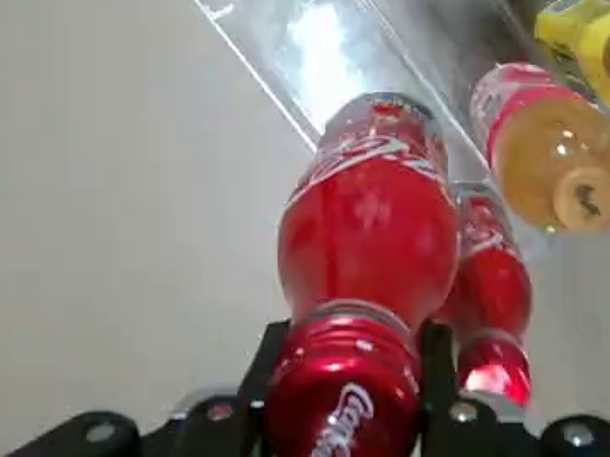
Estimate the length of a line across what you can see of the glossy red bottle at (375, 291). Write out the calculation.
True size ≈ 4.0 cm
Edges: (284, 284), (445, 297)
Apparent size = √((445 − 284)² + (297 − 284)²) = 162 px
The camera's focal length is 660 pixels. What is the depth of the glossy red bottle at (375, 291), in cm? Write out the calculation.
Distance = focal length × true size / apparent size = 660 × 4.0 / 162 = 16.3 cm
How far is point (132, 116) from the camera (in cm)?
57.1
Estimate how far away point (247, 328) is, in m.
0.62
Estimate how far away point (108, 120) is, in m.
0.57
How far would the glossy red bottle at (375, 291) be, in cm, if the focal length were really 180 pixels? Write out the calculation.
Distance = focal length × true size / apparent size = 180 × 4.0 / 162 = 4.4 cm
